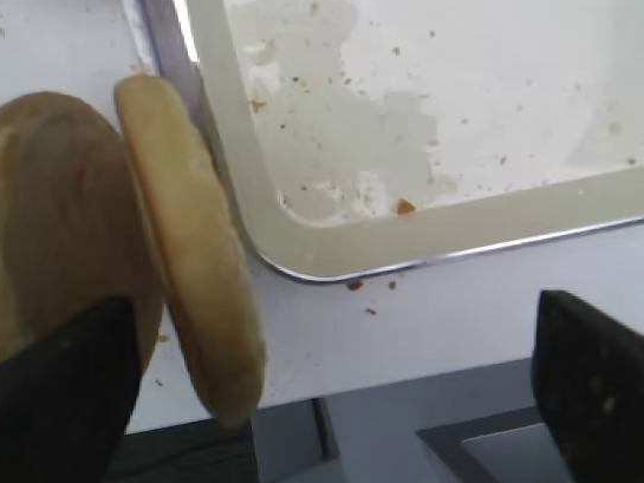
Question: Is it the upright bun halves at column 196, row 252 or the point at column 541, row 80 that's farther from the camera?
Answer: the point at column 541, row 80

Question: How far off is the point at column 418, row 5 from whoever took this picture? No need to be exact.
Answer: 186 mm

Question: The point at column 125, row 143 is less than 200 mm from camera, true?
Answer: yes

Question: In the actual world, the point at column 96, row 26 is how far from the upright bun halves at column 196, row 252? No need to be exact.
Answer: 114 mm

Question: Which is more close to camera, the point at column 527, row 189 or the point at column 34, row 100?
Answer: the point at column 34, row 100

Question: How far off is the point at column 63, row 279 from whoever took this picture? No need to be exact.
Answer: 136 mm

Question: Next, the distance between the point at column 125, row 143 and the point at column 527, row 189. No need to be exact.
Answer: 144 mm

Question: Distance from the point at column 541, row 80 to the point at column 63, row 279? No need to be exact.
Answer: 160 mm

